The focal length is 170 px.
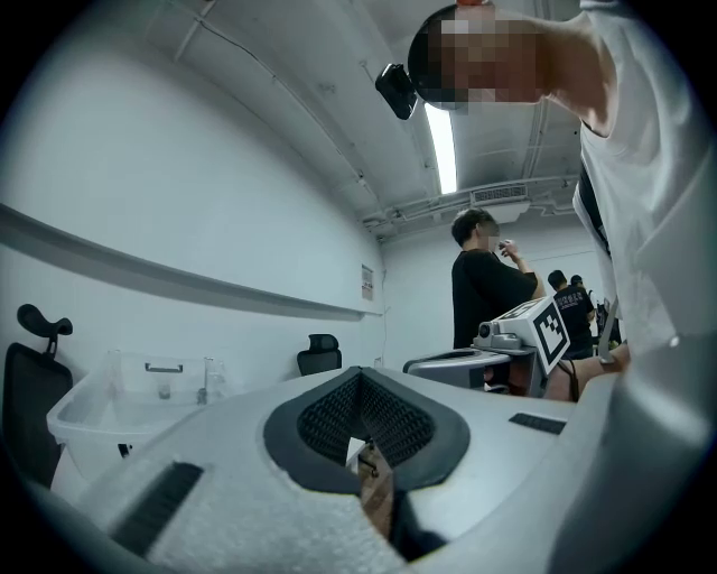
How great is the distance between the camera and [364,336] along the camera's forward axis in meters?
2.322

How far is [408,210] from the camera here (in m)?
2.447

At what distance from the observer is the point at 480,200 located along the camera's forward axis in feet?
5.945

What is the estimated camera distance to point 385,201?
236.5 cm

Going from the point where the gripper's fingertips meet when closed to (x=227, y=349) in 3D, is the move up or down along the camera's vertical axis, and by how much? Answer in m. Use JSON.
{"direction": "down", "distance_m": 0.382}

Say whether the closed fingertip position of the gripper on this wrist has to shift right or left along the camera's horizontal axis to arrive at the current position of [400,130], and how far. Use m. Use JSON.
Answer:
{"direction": "right", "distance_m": 0.448}

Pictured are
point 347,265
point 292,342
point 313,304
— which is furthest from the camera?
point 347,265

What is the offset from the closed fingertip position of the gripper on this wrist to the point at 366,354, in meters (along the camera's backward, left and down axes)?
(-2.185, -0.127, 0.916)

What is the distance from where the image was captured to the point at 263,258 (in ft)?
3.802

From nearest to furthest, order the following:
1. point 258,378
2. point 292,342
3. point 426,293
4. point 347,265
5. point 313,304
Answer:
point 258,378 < point 292,342 < point 313,304 < point 347,265 < point 426,293

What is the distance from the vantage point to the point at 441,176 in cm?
151.0

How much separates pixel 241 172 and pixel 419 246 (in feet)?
8.481

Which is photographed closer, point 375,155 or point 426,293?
point 375,155

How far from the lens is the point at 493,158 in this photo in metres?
1.411

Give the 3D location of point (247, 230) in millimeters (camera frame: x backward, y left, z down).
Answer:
(-1060, 786, -399)

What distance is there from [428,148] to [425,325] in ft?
7.689

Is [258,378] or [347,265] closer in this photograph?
[258,378]

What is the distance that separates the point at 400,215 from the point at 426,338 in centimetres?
179.4

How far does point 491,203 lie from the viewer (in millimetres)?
1781

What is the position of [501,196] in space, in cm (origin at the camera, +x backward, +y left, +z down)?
(-166.9, -187.1, -116.4)

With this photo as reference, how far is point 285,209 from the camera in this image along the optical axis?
137.0cm

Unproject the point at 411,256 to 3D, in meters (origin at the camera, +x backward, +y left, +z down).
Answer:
(-2.751, -0.911, -0.503)

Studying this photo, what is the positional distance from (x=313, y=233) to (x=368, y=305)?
47.75 inches

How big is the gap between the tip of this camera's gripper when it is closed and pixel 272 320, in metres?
1.402

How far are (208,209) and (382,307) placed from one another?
8.146ft

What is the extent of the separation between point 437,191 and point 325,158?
152.3 cm
